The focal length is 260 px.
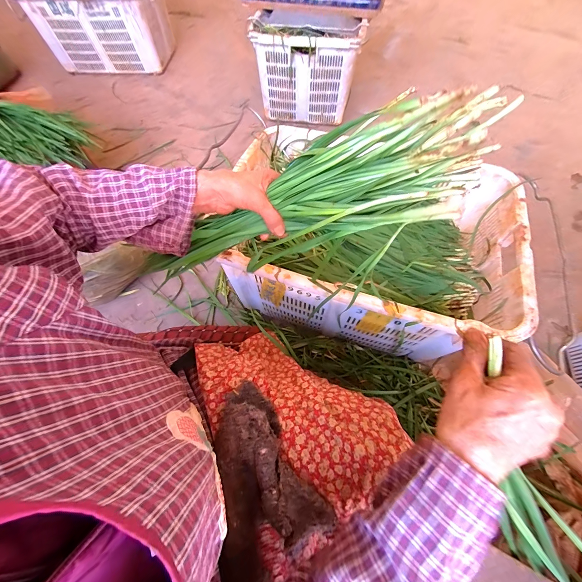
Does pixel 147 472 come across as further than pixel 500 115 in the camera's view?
No

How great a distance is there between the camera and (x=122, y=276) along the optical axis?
83.7 centimetres

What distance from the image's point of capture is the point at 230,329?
58.0 cm

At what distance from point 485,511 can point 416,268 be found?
47.9cm

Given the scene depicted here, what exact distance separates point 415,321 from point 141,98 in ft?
6.683

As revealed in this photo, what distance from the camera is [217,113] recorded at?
4.637 feet

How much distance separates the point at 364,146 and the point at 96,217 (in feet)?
1.029

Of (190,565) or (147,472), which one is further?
(147,472)

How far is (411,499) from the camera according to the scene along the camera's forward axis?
0.636 feet

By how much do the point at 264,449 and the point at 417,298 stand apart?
436 millimetres

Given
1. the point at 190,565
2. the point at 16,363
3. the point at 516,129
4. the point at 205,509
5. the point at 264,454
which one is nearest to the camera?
the point at 190,565

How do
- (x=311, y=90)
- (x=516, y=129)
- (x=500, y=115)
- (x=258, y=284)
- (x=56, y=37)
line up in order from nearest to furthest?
(x=500, y=115) → (x=258, y=284) → (x=311, y=90) → (x=516, y=129) → (x=56, y=37)

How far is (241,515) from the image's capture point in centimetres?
29.4

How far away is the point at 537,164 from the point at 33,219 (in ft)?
6.210

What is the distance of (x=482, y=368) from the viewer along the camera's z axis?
8.98 inches

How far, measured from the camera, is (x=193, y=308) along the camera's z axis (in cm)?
88.9

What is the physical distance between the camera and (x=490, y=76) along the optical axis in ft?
5.291

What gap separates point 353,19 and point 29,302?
1.573 meters

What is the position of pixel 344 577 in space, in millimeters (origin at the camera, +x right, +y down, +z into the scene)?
(40, 216, 197)

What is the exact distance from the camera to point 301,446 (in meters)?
0.335

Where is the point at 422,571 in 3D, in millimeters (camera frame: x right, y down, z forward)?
(91, 194, 180)

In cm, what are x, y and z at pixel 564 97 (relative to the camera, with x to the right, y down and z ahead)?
(164.3, -116.2, 156.5)

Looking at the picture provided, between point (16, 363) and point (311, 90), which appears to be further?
point (311, 90)
